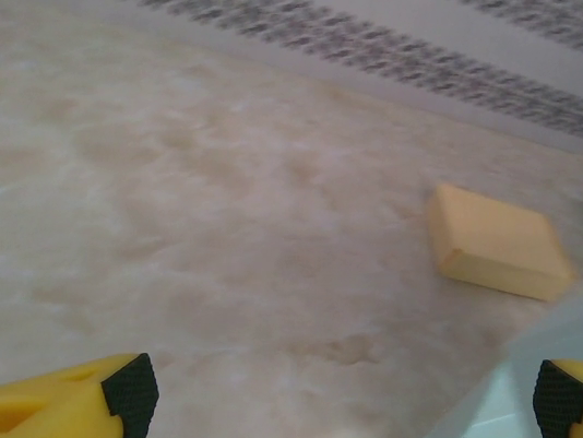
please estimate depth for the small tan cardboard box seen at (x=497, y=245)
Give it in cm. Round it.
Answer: 46 centimetres
